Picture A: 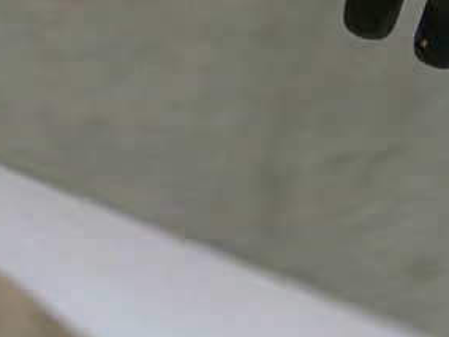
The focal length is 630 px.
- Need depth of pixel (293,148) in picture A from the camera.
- approx. 686 mm
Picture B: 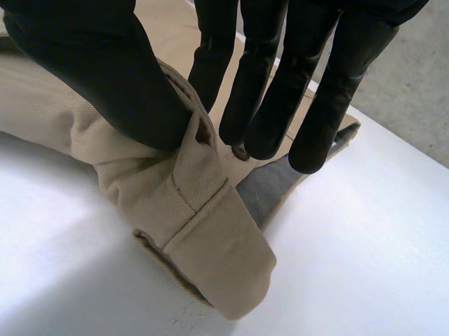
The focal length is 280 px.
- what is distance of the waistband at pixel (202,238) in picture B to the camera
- approx. 115 mm
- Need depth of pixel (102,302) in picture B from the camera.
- approx. 127 mm
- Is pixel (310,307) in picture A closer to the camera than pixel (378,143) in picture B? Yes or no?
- no
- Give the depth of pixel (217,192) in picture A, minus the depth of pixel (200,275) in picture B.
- 610 mm
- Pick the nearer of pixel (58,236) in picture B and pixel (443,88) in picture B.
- pixel (58,236) in picture B
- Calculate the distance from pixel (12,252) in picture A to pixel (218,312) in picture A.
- approx. 220 mm
